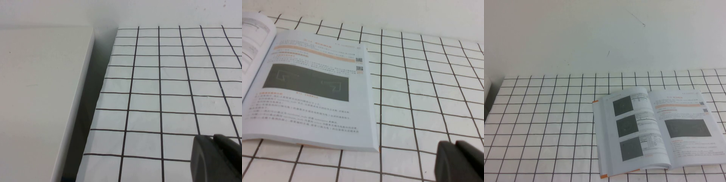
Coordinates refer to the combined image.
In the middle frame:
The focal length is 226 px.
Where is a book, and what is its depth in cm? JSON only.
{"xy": [310, 95], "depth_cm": 32.6}
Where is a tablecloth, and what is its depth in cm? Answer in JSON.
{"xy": [423, 95], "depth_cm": 39.1}
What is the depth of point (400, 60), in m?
0.47
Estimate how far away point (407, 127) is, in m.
0.33
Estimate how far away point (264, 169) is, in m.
0.25
